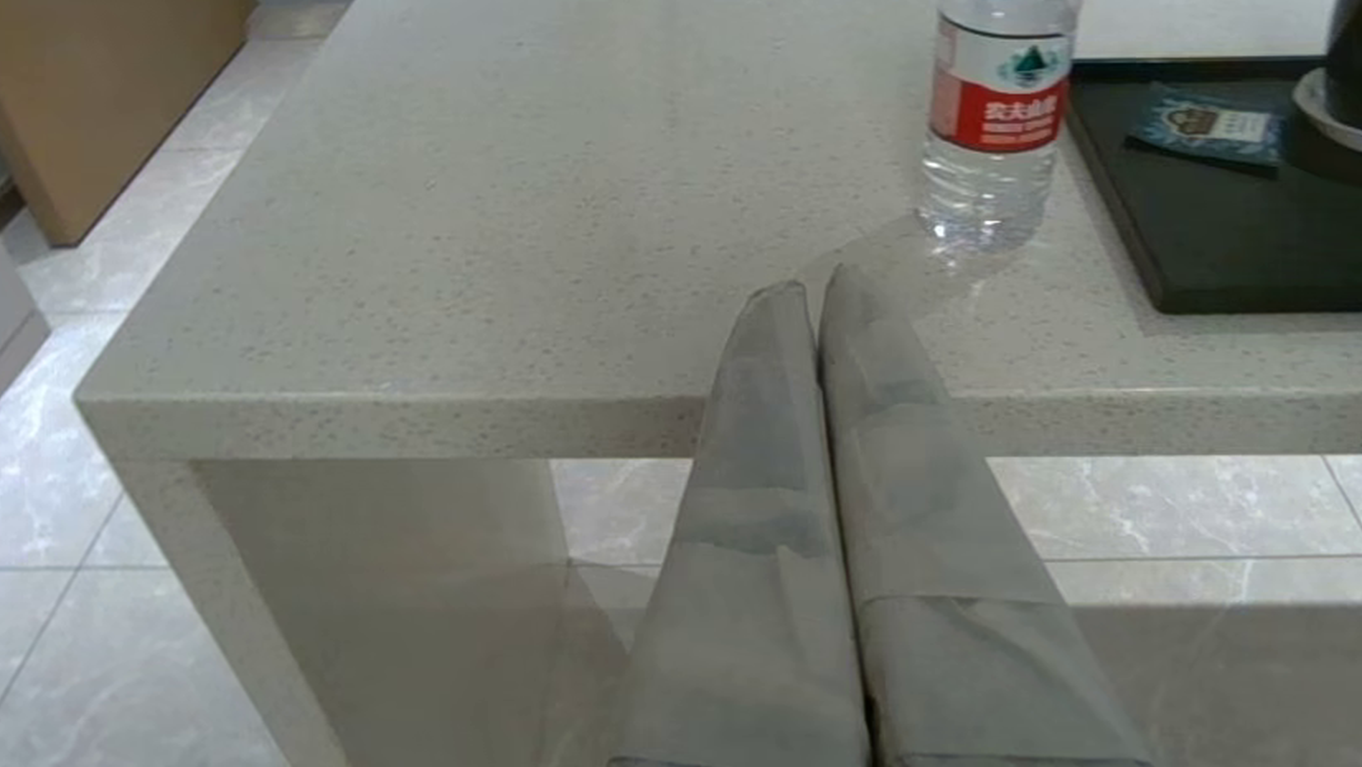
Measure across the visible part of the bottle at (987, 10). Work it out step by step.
Physical size ≈ 6.0 cm
Opposite edges: (939, 4), (1076, 23)
Apparent size = √((1076 − 939)² + (23 − 4)²) = 138 px
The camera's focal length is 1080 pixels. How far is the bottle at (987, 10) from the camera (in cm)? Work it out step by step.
Depth = focal length × physical size ÷ apparent size = 1080 × 6.0 ÷ 138 = 47.0 cm
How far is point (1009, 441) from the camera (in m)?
0.483
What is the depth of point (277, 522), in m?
0.587
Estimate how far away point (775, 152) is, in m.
0.635
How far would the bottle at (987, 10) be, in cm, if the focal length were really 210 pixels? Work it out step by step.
Depth = focal length × physical size ÷ apparent size = 210 × 6.0 ÷ 138 = 9.1 cm
